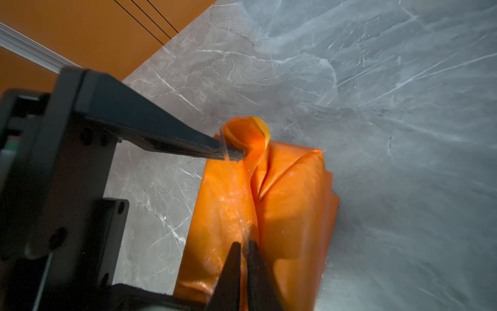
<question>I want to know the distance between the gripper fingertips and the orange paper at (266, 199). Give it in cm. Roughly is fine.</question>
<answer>3 cm</answer>
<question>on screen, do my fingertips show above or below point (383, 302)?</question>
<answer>above</answer>
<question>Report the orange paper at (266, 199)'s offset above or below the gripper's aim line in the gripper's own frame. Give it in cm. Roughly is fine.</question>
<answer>2 cm up</answer>
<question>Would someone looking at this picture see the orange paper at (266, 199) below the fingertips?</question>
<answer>no</answer>
